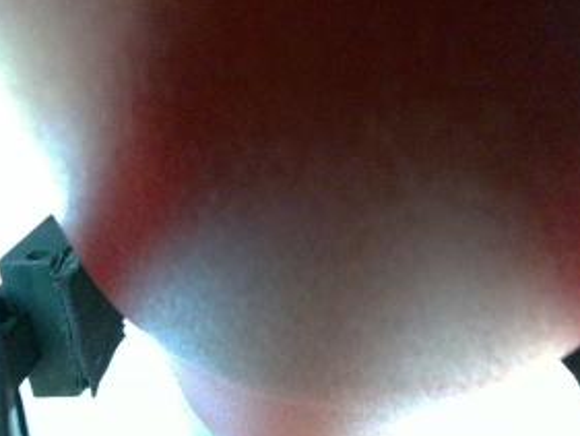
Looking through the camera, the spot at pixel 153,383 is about 0.167 m away.
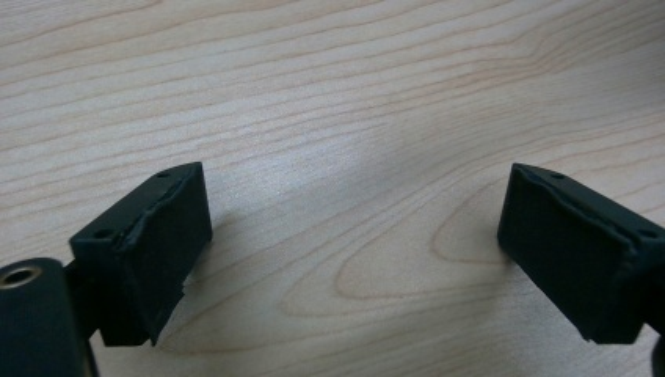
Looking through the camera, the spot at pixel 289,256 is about 0.100 m away.
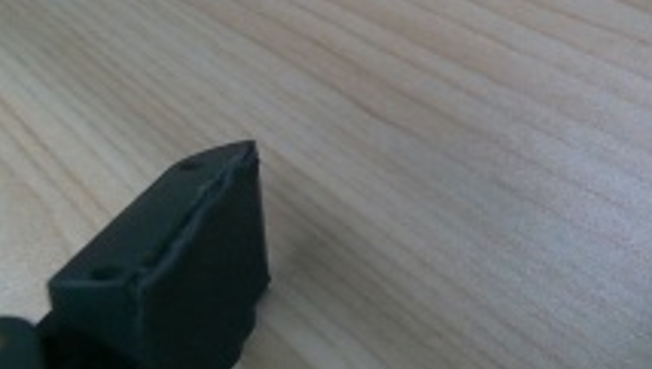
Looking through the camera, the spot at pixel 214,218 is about 0.077 m away.
